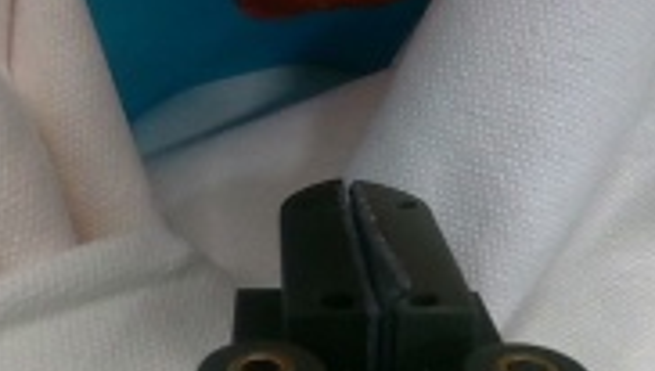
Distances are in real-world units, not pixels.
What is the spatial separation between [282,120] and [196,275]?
0.042 meters

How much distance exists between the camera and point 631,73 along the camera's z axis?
5.44 inches

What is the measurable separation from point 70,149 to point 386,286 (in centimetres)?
7.4

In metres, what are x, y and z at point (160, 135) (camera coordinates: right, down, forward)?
(-0.035, -0.010, 0.164)

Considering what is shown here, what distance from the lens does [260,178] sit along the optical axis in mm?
161

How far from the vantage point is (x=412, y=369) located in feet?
0.273

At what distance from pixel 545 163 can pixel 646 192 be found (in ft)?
0.178

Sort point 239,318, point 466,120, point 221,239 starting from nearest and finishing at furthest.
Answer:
point 239,318 < point 466,120 < point 221,239

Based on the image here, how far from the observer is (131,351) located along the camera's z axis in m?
0.128

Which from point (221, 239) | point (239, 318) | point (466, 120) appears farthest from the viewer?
point (221, 239)

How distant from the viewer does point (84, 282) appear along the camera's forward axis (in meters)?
0.128

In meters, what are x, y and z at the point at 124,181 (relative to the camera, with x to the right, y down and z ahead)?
(-0.037, -0.001, 0.141)

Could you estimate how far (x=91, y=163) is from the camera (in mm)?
139

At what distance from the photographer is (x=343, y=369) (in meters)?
0.084

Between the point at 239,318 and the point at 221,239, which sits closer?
the point at 239,318

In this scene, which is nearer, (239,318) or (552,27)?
(239,318)

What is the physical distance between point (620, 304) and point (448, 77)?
0.251 ft

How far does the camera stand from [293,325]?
0.083 m

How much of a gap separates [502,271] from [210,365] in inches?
2.57

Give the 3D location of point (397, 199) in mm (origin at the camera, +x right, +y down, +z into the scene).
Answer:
(10, 2, 114)

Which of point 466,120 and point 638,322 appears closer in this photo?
point 466,120

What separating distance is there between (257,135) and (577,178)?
0.065 meters

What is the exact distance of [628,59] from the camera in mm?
135
